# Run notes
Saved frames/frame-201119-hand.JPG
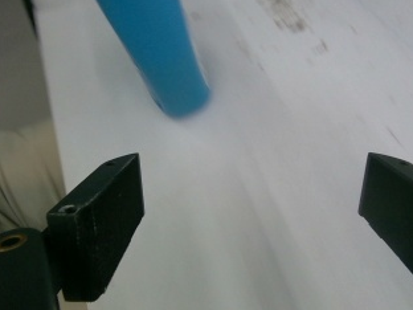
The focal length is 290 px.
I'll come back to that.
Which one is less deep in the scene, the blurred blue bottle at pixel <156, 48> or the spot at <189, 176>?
blurred blue bottle at pixel <156, 48>
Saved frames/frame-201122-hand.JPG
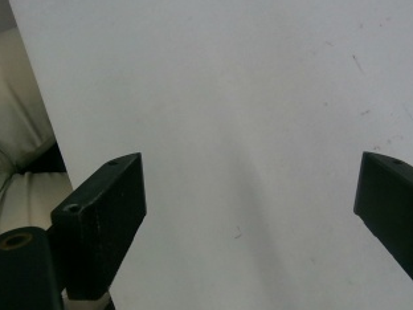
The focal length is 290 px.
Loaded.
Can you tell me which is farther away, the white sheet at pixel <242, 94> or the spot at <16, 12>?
spot at <16, 12>
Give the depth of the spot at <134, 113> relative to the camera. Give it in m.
0.226
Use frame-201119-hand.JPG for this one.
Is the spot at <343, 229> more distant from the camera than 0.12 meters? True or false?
True.
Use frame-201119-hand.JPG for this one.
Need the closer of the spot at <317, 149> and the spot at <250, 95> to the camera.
spot at <317, 149>
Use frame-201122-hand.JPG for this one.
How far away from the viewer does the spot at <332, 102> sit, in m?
0.207
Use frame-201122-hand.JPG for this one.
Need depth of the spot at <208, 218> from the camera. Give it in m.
0.205
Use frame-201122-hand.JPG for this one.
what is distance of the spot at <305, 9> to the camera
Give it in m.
0.223
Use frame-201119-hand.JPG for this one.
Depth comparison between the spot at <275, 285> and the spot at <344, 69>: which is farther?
spot at <344, 69>
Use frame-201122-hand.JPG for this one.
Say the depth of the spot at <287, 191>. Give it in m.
0.201
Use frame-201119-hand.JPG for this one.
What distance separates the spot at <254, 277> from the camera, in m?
0.176
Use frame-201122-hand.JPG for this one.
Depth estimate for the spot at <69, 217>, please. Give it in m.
0.069
